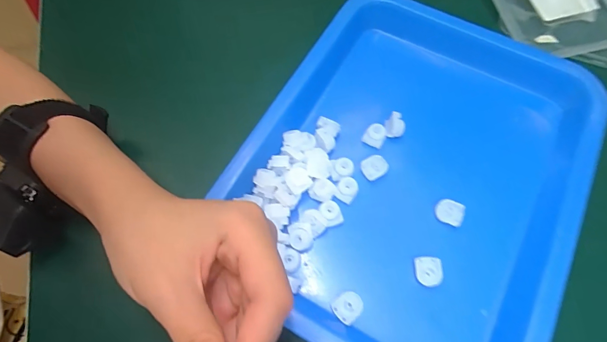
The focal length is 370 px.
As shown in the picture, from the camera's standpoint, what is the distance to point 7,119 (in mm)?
230

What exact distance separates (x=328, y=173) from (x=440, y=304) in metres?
0.120

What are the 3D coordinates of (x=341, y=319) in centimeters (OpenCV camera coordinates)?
(2.4, 9.5, 23.8)

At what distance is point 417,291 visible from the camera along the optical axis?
263 millimetres

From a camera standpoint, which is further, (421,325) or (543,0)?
(543,0)

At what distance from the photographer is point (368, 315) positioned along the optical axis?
0.842ft

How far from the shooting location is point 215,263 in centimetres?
18.8

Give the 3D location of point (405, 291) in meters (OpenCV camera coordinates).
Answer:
(0.073, 0.086, 0.264)

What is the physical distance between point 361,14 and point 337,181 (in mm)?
158

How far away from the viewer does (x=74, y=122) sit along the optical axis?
0.783ft

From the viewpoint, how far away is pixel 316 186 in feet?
0.888

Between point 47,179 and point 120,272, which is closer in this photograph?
point 120,272

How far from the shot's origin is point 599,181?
377 millimetres

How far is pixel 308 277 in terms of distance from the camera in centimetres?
25.7

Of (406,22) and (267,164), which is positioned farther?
(406,22)

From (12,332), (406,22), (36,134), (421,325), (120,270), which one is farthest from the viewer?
(12,332)

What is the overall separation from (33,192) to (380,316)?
0.798 feet

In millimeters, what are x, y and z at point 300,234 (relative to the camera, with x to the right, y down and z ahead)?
(-2, 44, 255)

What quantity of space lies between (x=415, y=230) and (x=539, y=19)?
24.1 cm

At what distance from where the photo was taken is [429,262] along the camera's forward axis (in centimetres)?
25.0

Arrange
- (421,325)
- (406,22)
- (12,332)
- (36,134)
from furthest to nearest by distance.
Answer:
(12,332) → (406,22) → (421,325) → (36,134)

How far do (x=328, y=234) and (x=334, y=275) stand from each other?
0.095ft

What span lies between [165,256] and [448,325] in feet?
0.627
